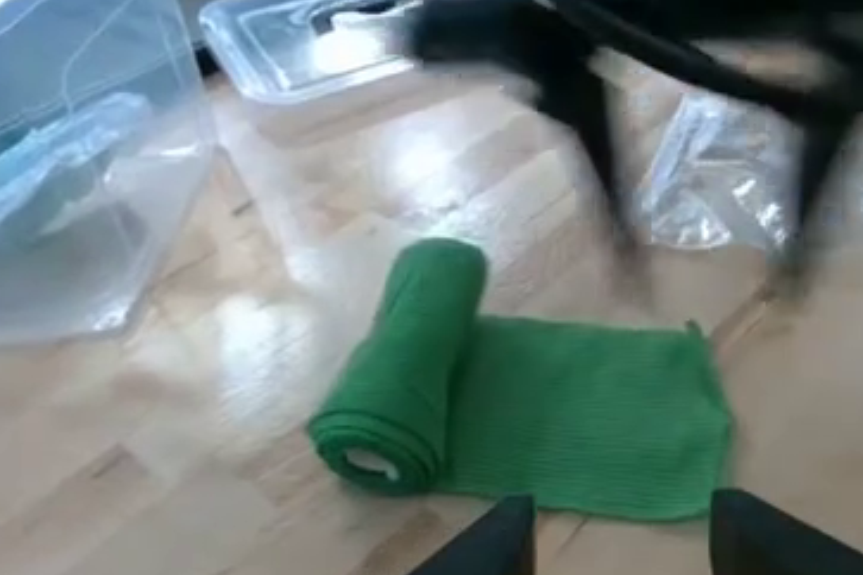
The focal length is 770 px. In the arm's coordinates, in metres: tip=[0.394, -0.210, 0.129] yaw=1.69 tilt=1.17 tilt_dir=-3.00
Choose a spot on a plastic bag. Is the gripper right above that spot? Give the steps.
Plastic bag: at (719, 181)
Going straight down, the gripper lands: below the image
Error right in the image ≈ 0.079 m
Error up in the image ≈ 0.318 m
Image right, in the arm's axes = (cos(yaw), sin(yaw)) = (cos(1.69), sin(1.69)) = (-0.119, 0.993)
Image up, in the arm's axes = (-sin(yaw), cos(yaw)) = (-0.993, -0.119)
Move = error right × image right + error up × image up = 0.079 × (-0.119, 0.993) + 0.318 × (-0.993, -0.119) = (-0.325, 0.041) m
New position = tip + move = (0.394, -0.210) + (-0.325, 0.041) = (0.069, -0.169) m
Distance to move = √((-0.325)² + 0.041²) = 0.328 m
Lined up (within 0.02 m)? 0.328 ≥ 0.02, so no
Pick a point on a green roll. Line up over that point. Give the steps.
Green roll: at (493, 407)
Going straight down, the gripper lands: below the image
Error right in the image ≈ -0.037 m
Error up in the image ≈ 0.159 m
Image right, in the arm's axes = (cos(yaw), sin(yaw)) = (cos(1.69), sin(1.69)) = (-0.119, 0.993)
Image up, in the arm's axes = (-sin(yaw), cos(yaw)) = (-0.993, -0.119)
Move = error right × image right + error up × image up = -0.037 × (-0.119, 0.993) + 0.159 × (-0.993, -0.119) = (-0.153, -0.056) m
New position = tip + move = (0.394, -0.210) + (-0.153, -0.056) = (0.241, -0.266) m
Distance to move = √((-0.153)² + (-0.056)²) = 0.163 m
Lined up before the move (within 0.02 m)? 0.163 ≥ 0.02, so no
